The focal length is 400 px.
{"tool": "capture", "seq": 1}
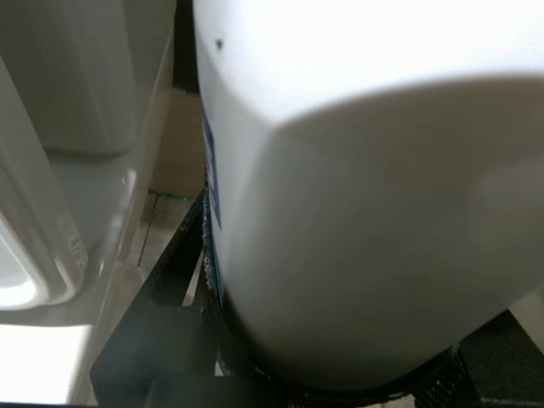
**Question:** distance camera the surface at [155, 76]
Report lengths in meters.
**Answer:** 0.260 m

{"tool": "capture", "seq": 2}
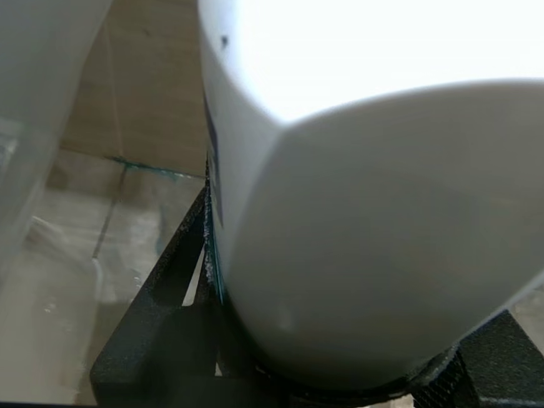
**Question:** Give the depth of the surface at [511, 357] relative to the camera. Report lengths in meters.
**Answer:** 0.072 m

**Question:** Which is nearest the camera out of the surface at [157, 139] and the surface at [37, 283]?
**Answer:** the surface at [37, 283]

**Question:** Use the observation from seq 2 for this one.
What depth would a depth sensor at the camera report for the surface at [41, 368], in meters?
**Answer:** 0.396 m

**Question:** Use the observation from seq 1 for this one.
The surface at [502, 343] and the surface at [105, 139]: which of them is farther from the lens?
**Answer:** the surface at [105, 139]

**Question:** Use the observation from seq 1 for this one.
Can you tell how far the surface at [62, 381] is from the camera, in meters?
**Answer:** 0.175 m

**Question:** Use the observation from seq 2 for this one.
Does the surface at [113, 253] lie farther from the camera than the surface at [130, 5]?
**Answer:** yes

